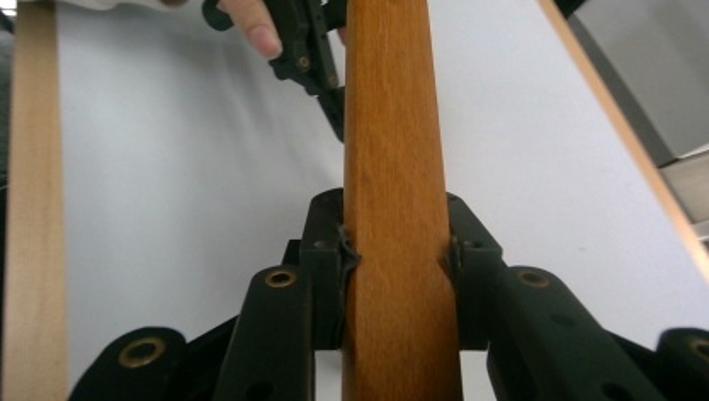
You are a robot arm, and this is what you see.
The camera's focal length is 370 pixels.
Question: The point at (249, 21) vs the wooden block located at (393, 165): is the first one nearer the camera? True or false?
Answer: False.

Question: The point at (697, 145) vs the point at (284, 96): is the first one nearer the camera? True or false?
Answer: False.

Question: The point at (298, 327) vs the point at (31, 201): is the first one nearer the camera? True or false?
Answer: True.

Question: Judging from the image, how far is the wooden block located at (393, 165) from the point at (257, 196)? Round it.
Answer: 0.18 m.

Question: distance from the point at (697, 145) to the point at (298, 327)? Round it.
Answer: 1.88 m.

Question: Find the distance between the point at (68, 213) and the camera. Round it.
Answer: 0.21 m.

